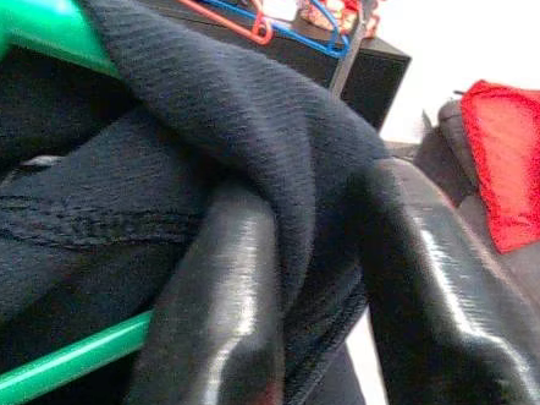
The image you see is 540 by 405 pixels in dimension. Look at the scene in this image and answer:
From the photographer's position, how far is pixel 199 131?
80 mm

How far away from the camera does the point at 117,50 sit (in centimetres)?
7.5

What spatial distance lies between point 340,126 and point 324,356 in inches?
1.89

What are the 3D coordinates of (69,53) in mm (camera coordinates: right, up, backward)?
(-31, 23, -74)

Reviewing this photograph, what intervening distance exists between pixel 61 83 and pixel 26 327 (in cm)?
4.2

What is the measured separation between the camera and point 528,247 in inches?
37.21

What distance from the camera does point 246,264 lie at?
6.5cm

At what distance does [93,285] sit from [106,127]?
28 mm

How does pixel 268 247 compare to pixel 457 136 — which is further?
pixel 457 136

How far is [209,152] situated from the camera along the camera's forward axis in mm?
84

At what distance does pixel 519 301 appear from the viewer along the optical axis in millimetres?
60

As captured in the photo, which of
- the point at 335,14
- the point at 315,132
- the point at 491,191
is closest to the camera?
the point at 315,132

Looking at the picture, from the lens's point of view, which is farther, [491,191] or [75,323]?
[491,191]

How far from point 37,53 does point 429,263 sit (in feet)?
0.220

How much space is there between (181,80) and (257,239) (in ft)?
0.092

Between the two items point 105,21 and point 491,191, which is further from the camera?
point 491,191

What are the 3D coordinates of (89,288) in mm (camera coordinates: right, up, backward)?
(-33, -15, -87)

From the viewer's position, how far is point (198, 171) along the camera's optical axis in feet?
0.290

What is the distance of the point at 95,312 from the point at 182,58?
49 millimetres

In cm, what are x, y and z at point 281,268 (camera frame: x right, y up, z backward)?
(0.2, -1.2, -8.8)

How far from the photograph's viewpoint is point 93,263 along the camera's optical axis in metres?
0.084

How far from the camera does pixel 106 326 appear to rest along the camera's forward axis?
91 millimetres

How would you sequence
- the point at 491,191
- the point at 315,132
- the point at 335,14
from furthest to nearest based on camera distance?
the point at 335,14, the point at 491,191, the point at 315,132
